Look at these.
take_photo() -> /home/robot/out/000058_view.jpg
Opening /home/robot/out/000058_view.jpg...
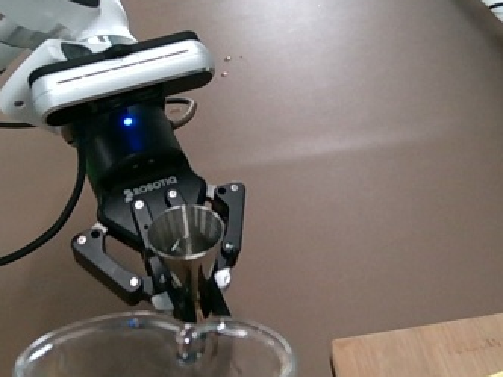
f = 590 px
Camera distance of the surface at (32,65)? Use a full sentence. The z-distance from the camera to the surface at (32,65) is 35.3cm.
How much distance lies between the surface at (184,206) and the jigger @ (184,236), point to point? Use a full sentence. The direct distance between the surface at (184,206) and the jigger @ (184,236) works out to 1.9cm.
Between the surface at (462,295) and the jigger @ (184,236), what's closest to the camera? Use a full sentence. Comparing the surface at (462,295) and the jigger @ (184,236), the smaller distance from the camera belongs to the jigger @ (184,236).
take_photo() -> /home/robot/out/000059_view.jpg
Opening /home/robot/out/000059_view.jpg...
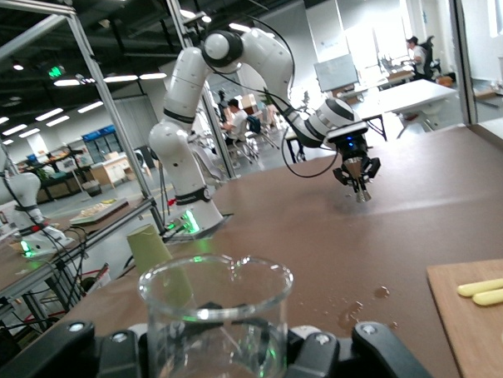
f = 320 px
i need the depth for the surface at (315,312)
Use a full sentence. The image puts the surface at (315,312) at a depth of 56.9cm.
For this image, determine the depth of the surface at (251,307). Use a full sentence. Along the camera's viewing axis, the surface at (251,307) is 11.1cm out.
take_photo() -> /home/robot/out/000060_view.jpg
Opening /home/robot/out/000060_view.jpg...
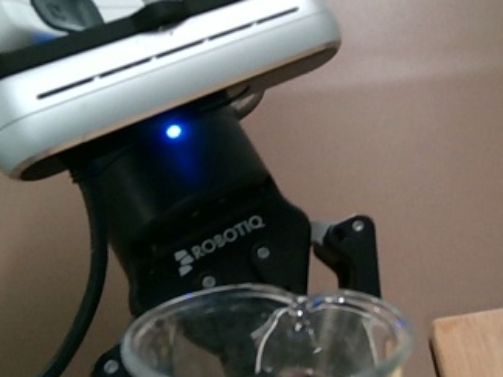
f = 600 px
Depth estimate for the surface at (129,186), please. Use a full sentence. The distance from the camera to the surface at (129,186) is 20.0cm.
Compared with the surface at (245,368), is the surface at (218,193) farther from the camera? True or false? true
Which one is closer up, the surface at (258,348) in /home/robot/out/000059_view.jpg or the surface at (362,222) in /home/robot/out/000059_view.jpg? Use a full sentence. Of the surface at (258,348) in /home/robot/out/000059_view.jpg and the surface at (362,222) in /home/robot/out/000059_view.jpg, nearest the camera position is the surface at (258,348) in /home/robot/out/000059_view.jpg.
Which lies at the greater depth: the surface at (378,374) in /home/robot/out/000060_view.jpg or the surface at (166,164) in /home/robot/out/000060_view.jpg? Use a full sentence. Depth comparison of the surface at (378,374) in /home/robot/out/000060_view.jpg and the surface at (166,164) in /home/robot/out/000060_view.jpg: the farther is the surface at (166,164) in /home/robot/out/000060_view.jpg.
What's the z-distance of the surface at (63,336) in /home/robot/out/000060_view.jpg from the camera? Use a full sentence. By my estimate, the surface at (63,336) in /home/robot/out/000060_view.jpg is 45.8cm from the camera.
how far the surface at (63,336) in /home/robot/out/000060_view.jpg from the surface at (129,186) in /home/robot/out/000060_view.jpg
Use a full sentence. The surface at (129,186) in /home/robot/out/000060_view.jpg lies at a distance from the surface at (63,336) in /home/robot/out/000060_view.jpg of about 29.5cm.
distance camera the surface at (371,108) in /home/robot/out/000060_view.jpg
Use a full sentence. Relative to the camera, the surface at (371,108) in /home/robot/out/000060_view.jpg sits at a depth of 56.9cm.
